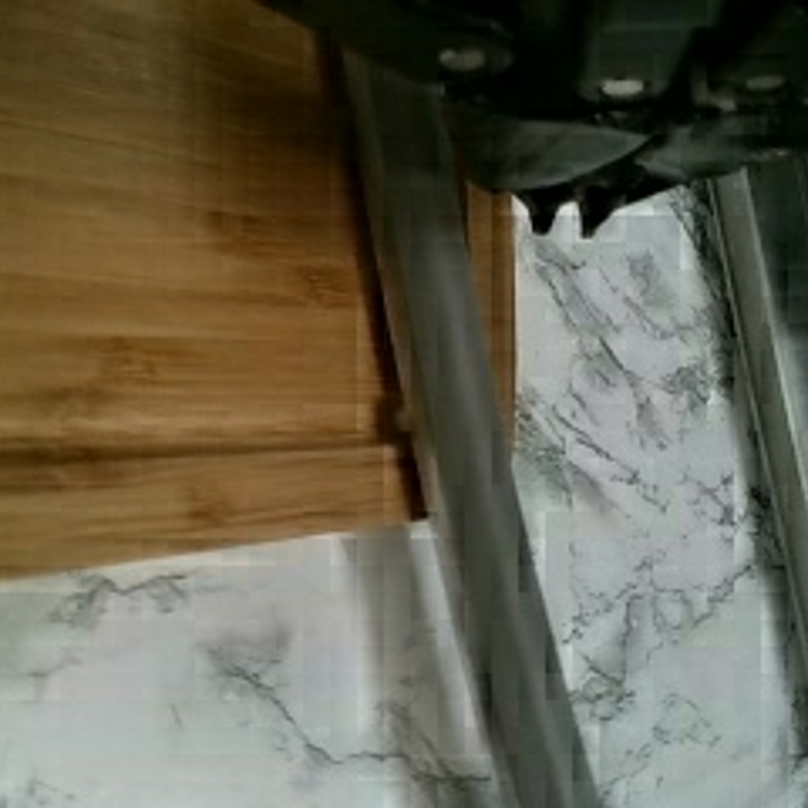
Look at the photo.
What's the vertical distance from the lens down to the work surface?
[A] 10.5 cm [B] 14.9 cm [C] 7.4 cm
B
